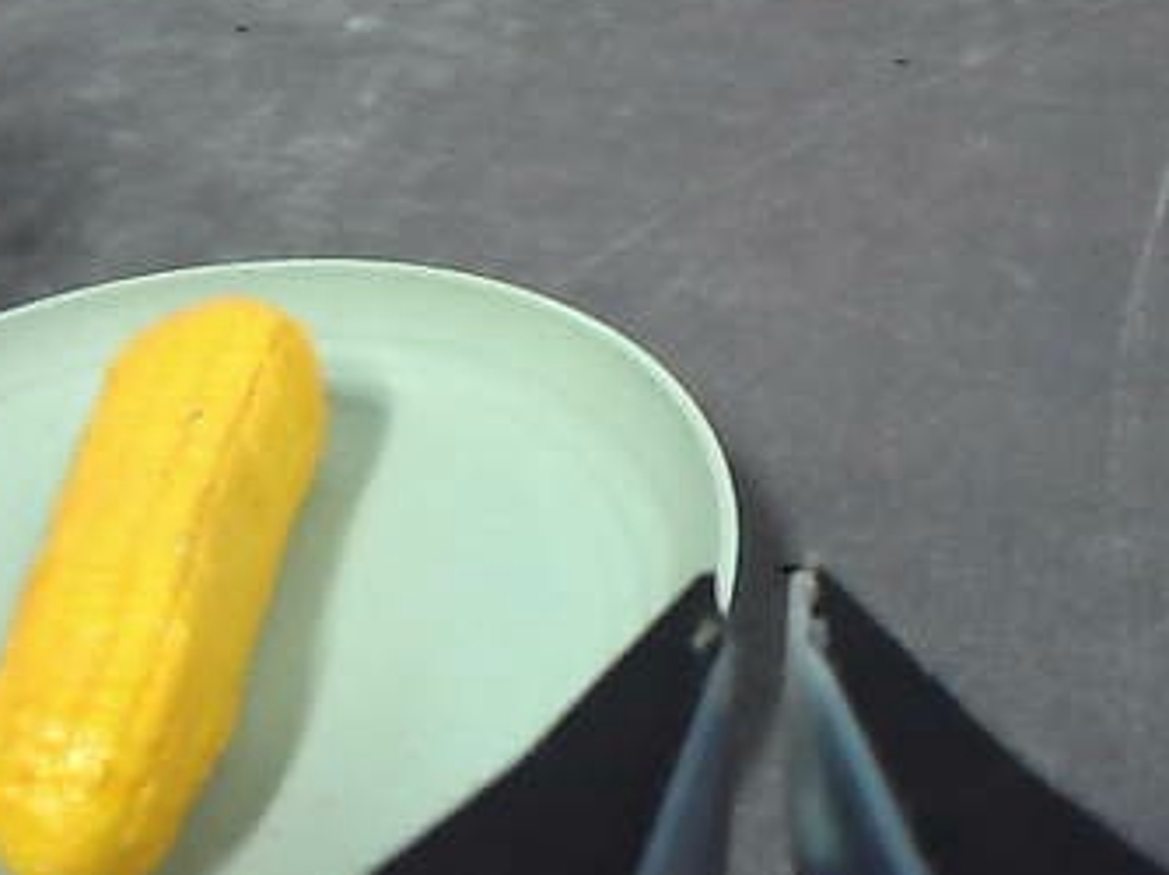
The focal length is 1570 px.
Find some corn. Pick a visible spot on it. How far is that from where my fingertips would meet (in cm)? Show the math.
Where the fingertips would meet: at (761, 611), depth ≈ 13.4 cm
Corn: at (117, 687), depth ≈ 24.4 cm
Forward = object depth - fingertip depth = 24.4 - 13.4 = 11.0 cm
Right of the fingertips ≈ -9.9 cm
Down from the fingertips ≈ 3.3 cm
Distance = sqrt(forward^2 + right^2 + down^2) = sqrt(11.0^2 + (-9.9)^2 + 3.3^2) = 15.2 cm
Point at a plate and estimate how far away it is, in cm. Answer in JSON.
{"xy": [519, 495], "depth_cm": 32.6}
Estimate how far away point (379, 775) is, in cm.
27.0
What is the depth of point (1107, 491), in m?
0.333
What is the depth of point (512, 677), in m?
0.287
